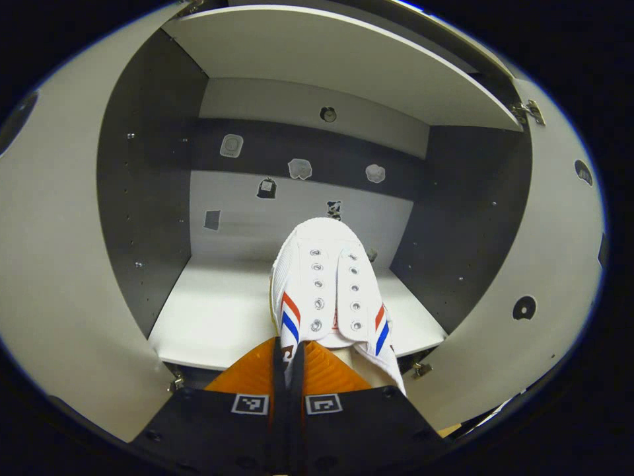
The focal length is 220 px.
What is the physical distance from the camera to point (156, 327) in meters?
0.220

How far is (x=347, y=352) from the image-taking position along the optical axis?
5.09 inches

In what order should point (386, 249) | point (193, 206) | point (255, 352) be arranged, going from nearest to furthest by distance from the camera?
point (255, 352)
point (193, 206)
point (386, 249)

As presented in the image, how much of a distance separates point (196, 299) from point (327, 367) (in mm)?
305

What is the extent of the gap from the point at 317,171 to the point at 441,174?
28.6cm

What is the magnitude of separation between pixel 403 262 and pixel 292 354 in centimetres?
46.8

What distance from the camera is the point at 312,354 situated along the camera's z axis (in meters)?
0.109

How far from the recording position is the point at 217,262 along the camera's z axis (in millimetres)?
422

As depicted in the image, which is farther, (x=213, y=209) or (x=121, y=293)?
(x=213, y=209)

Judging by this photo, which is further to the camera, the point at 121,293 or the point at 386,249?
the point at 386,249

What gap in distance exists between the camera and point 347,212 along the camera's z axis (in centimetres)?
47.0

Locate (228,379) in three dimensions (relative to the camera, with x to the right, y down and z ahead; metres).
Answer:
(-0.039, 0.078, 0.073)

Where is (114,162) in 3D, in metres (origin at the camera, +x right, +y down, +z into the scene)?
(-0.176, -0.079, 0.111)

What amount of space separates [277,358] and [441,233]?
0.436 m

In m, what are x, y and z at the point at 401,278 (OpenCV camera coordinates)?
(0.221, 0.117, 0.510)

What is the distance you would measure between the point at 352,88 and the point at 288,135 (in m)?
0.166

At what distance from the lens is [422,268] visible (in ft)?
1.470

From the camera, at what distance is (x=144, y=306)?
0.651ft

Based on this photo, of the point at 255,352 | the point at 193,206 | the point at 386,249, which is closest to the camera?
the point at 255,352

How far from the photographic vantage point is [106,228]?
0.119 m

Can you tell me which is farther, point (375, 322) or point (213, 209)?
point (213, 209)

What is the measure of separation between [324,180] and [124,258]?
14.98 inches

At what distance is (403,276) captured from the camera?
1.648 ft
